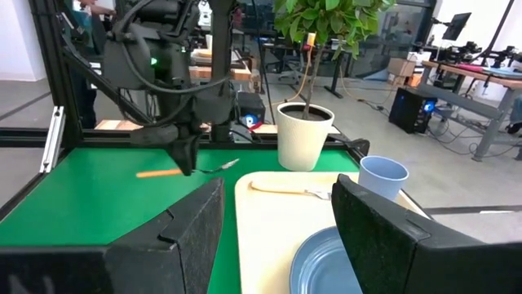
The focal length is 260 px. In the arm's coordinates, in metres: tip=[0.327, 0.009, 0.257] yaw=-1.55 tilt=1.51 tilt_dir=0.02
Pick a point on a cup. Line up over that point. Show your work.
Cup: at (383, 174)
Spot straight below the gripper: below the image
Offset right in the image ≈ 0.227 m
Offset up in the image ≈ 0.331 m
Image right, in the arm's axes = (cos(yaw), sin(yaw)) = (cos(-1.55), sin(-1.55)) = (0.021, -1.000)
Image up, in the arm's axes = (-sin(yaw), cos(yaw)) = (1.000, 0.021)
Move = offset right · image right + offset up · image up = 0.227 · (0.021, -1.000) + 0.331 · (1.000, 0.021) = (0.336, -0.220) m
Goal = tip + move = (0.327, 0.009) + (0.336, -0.220) = (0.663, -0.211) m
Length of the move = √(0.336² + (-0.220)²) = 0.402 m
Lined up already (within 0.02 m)? 0.402 ≥ 0.02, so no
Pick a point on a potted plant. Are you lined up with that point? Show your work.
Potted plant: at (343, 19)
Spot straight below the gripper: below the image
Offset right in the image ≈ 0.108 m
Offset up in the image ≈ 0.363 m
Image right, in the arm's axes = (cos(yaw), sin(yaw)) = (cos(-1.55), sin(-1.55)) = (0.021, -1.000)
Image up, in the arm's axes = (-sin(yaw), cos(yaw)) = (1.000, 0.021)
Move = offset right · image right + offset up · image up = 0.108 · (0.021, -1.000) + 0.363 · (1.000, 0.021) = (0.365, -0.100) m
Goal = tip + move = (0.327, 0.009) + (0.365, -0.100) = (0.692, -0.091) m
Length of the move = √(0.365² + (-0.100)²) = 0.378 m
Lined up (within 0.02 m)? 0.378 ≥ 0.02, so no
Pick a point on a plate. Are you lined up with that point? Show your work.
Plate: at (321, 270)
Spot straight below the gripper: below the image
Offset right in the image ≈ 0.090 m
Offset up in the image ≈ 0.169 m
Image right, in the arm's axes = (cos(yaw), sin(yaw)) = (cos(-1.55), sin(-1.55)) = (0.021, -1.000)
Image up, in the arm's axes = (-sin(yaw), cos(yaw)) = (1.000, 0.021)
Move = offset right · image right + offset up · image up = 0.090 · (0.021, -1.000) + 0.169 · (1.000, 0.021) = (0.171, -0.086) m
Goal = tip + move = (0.327, 0.009) + (0.171, -0.086) = (0.498, -0.077) m
Length of the move = √(0.171² + (-0.086)²) = 0.191 m
Lined up (within 0.02 m)? 0.191 ≥ 0.02, so no
